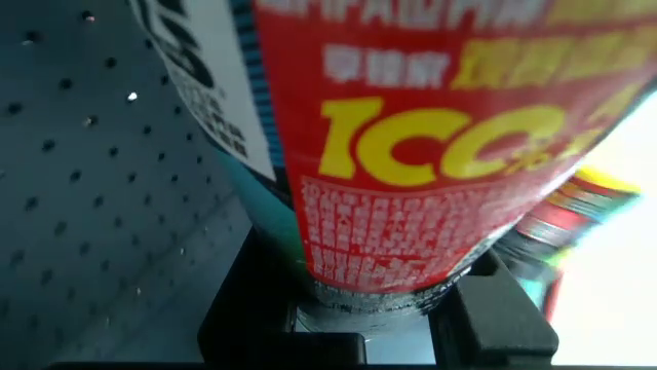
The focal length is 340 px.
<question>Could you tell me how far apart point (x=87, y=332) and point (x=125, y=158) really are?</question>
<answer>14.5 cm.</answer>
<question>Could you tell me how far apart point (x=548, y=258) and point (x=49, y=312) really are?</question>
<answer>32.4 cm.</answer>
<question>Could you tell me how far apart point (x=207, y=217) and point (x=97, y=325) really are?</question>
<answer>11.8 cm.</answer>
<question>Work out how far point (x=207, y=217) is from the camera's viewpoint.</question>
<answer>31.8 cm.</answer>
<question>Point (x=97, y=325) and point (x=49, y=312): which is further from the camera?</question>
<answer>Point (x=97, y=325).</answer>
